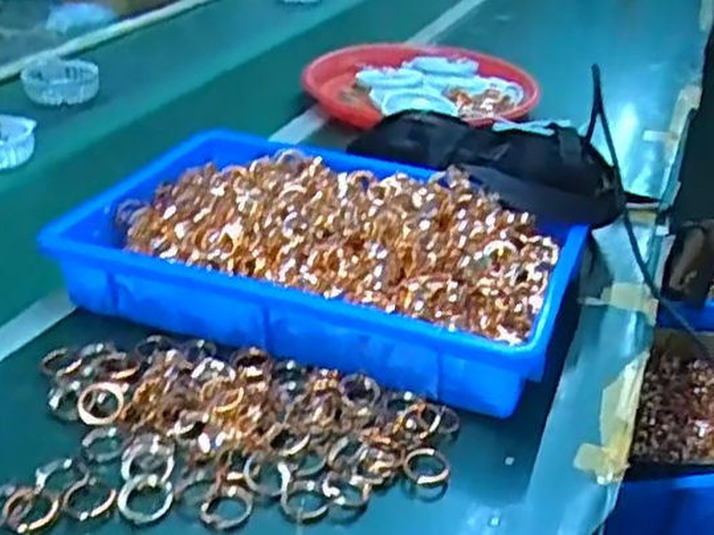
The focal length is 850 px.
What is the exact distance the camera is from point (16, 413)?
1.744ft

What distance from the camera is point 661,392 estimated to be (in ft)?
4.44

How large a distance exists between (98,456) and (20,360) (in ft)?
0.39

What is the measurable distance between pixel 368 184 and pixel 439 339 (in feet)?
0.72

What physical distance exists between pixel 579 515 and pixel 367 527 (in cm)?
12.0

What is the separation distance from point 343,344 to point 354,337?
1.3 centimetres

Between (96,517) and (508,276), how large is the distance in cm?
32.7

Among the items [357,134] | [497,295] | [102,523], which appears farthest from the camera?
[357,134]

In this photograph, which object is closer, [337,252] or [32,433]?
[32,433]

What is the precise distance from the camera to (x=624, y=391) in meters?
0.57

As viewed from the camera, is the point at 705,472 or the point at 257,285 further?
the point at 705,472

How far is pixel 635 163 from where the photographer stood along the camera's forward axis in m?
1.13

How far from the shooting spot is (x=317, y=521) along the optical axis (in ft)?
1.53

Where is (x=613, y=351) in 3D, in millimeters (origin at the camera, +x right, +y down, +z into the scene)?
(193, 63, 631)

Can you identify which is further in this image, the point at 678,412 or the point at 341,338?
the point at 678,412

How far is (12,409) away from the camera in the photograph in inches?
21.13

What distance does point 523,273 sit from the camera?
0.63 m

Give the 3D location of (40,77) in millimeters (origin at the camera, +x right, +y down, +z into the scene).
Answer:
(-366, -220, 992)

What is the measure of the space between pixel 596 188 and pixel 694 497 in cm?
60.3

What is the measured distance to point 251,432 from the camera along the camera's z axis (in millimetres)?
509

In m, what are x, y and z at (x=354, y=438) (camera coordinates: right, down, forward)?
(-0.002, 0.103, 0.508)

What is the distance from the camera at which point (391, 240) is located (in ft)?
2.08

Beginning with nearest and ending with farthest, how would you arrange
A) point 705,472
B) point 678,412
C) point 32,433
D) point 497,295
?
1. point 32,433
2. point 497,295
3. point 705,472
4. point 678,412
